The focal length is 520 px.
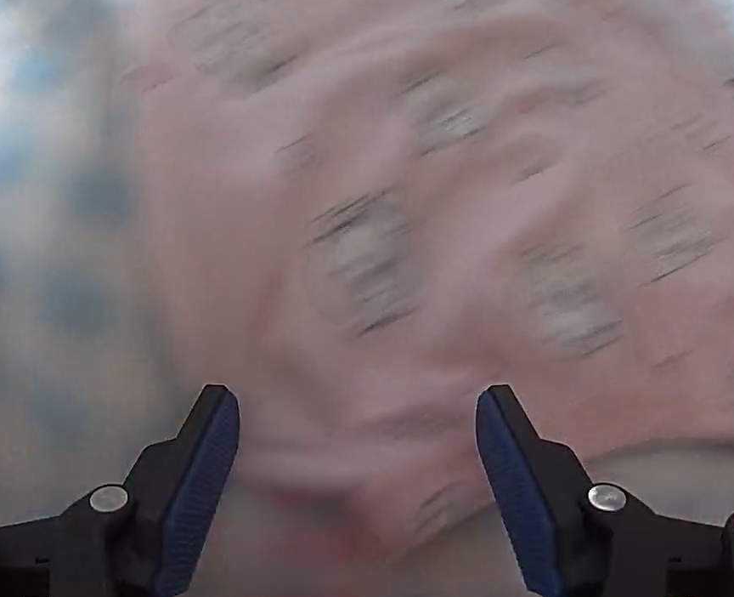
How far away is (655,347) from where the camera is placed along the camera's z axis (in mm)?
186

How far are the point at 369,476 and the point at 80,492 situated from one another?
0.074 m

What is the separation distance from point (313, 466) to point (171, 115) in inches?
4.60

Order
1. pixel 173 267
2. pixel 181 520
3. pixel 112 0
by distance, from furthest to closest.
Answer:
pixel 112 0 → pixel 173 267 → pixel 181 520

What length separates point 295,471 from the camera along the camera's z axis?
5.10 inches

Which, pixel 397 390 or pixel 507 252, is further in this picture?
pixel 507 252

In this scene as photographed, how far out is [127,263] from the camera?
133 millimetres

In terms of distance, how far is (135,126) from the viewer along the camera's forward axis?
14.8 centimetres

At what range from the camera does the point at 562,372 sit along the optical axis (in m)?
0.167

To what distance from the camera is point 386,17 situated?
22.2 cm

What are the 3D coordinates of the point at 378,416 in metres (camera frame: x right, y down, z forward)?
(0.003, 0.032, 0.140)

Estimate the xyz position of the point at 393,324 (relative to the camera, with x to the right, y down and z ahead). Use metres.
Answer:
(0.008, 0.007, 0.152)

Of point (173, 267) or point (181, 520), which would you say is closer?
point (181, 520)

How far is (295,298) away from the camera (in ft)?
0.481

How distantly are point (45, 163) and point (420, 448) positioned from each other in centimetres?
13.5

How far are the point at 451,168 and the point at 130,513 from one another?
15.5cm

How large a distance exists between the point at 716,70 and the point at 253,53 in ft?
1.604

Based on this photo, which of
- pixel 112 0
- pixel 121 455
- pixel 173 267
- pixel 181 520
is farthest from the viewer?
pixel 112 0

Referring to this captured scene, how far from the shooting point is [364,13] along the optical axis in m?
0.219

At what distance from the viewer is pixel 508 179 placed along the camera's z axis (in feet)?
0.633

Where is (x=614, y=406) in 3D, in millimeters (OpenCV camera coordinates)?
(88, 40, 171)

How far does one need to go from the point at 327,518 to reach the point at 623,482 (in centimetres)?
10.7
